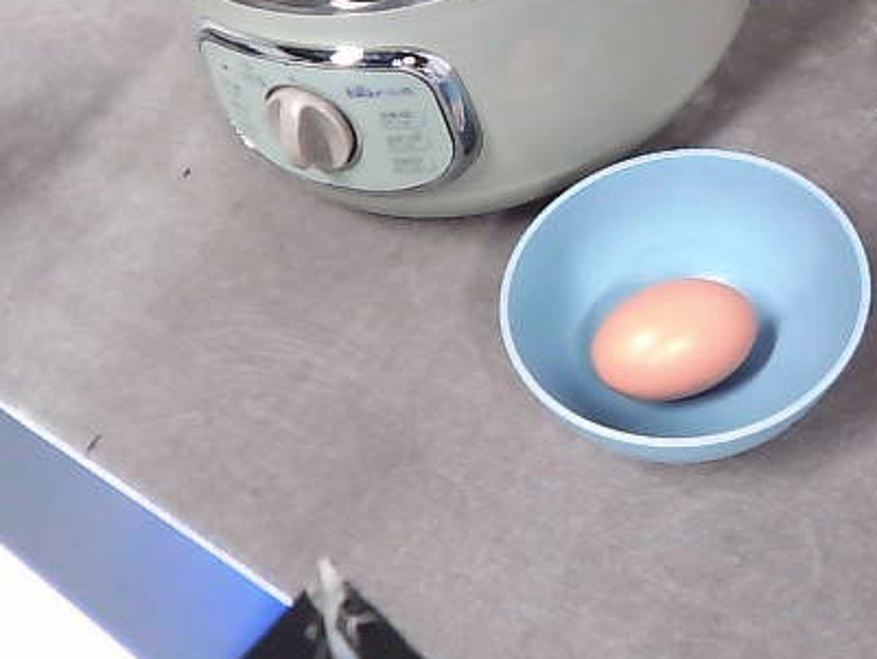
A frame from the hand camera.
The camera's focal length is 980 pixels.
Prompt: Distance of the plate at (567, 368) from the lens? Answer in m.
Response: Roughly 0.378 metres from the viewpoint.

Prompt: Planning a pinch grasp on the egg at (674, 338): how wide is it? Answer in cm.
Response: Probably around 5.8 centimetres.

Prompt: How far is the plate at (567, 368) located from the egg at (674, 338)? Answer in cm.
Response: They're about 4.2 centimetres apart.

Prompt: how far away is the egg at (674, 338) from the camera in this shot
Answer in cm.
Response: Its depth is about 35.2 centimetres.

